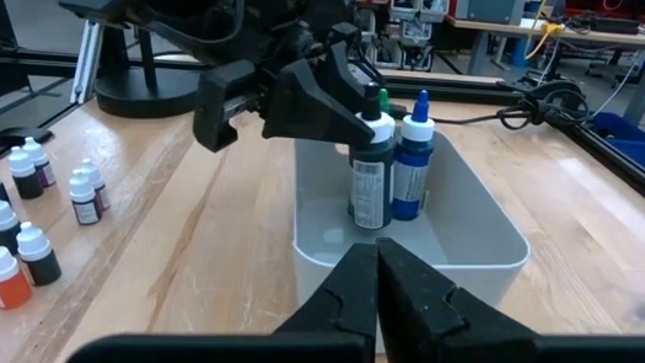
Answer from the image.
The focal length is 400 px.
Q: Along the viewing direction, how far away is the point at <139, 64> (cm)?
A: 67.8 cm
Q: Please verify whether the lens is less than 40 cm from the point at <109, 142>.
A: no
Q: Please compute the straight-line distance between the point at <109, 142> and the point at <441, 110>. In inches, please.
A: 19.1 in
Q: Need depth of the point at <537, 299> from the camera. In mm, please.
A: 301 mm
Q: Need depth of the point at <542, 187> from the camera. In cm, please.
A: 45.1 cm
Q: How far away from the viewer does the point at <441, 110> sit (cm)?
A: 65.2 cm
